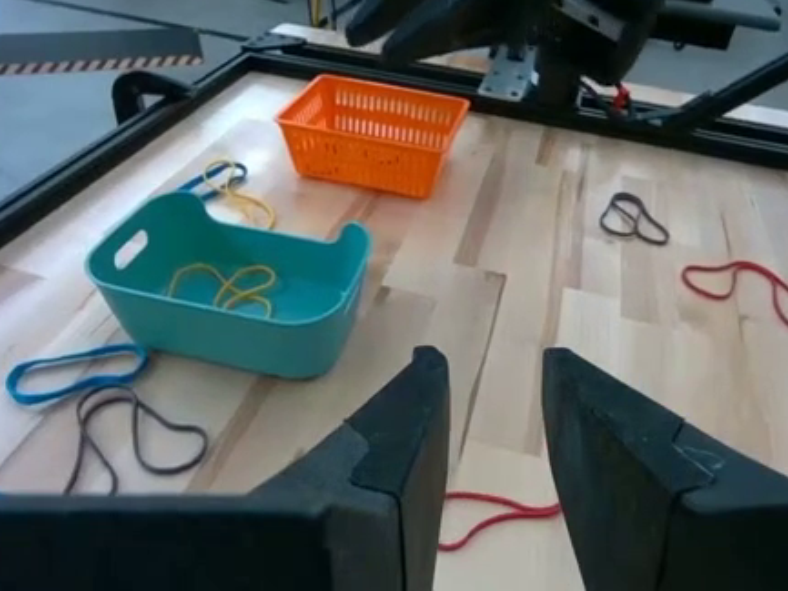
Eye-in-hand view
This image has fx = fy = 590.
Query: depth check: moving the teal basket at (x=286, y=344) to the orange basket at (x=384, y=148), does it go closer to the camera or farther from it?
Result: farther
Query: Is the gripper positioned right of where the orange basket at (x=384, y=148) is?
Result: yes
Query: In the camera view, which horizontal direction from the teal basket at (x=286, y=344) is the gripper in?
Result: right
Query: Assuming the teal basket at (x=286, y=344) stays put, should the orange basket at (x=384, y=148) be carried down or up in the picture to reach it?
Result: down
